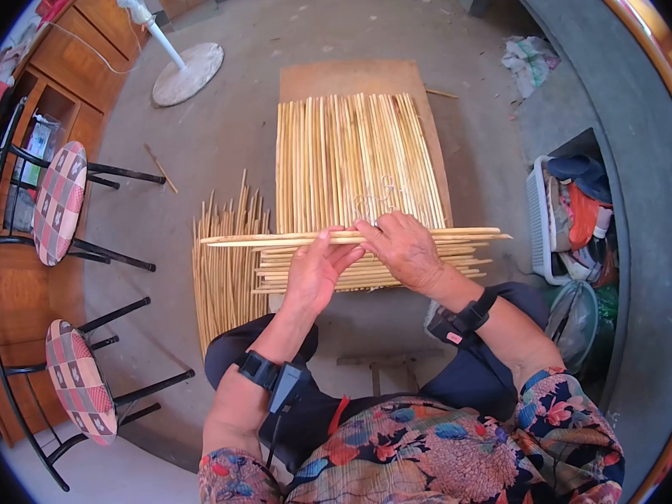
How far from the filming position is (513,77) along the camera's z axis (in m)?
0.769

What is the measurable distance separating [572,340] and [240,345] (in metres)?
0.876

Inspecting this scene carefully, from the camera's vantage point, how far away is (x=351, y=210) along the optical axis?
57.4 cm

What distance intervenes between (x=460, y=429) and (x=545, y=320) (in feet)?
0.739

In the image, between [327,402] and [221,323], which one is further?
[221,323]

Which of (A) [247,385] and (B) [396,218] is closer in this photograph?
(A) [247,385]

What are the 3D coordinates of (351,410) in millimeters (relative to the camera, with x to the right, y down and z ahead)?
(25, 268, 378)

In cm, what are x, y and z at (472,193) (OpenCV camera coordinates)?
(44.3, -19.1, 74.6)

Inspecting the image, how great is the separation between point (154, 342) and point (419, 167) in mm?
1136

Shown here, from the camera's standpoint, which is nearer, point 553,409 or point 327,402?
point 553,409

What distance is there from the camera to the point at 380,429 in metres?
0.267

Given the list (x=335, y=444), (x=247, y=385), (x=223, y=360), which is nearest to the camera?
(x=335, y=444)

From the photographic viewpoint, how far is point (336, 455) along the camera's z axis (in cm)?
22.3

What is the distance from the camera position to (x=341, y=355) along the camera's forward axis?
0.732 metres

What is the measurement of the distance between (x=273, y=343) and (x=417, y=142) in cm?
55.0

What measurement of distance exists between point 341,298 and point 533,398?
615mm

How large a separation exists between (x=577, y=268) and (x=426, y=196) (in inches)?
22.62

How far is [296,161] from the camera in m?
0.585

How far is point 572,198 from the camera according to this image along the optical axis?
0.552 metres

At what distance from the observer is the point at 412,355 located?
0.703 m

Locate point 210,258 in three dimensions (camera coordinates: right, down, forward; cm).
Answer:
(-40.8, 2.1, 77.2)

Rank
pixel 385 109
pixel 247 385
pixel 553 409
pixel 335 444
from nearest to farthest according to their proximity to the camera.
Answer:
pixel 553 409
pixel 335 444
pixel 247 385
pixel 385 109

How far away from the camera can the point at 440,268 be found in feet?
1.097
